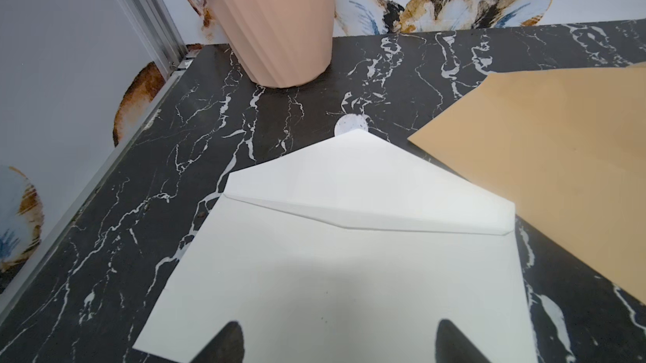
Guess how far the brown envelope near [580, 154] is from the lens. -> about 20.3 centimeters
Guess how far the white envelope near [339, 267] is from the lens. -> about 16.8 centimeters
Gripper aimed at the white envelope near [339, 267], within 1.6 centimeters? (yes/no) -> no
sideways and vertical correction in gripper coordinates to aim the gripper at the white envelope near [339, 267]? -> left by 0.1 centimeters, down by 3.1 centimeters
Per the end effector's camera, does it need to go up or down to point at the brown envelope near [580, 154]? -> up
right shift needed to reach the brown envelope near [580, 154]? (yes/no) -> yes
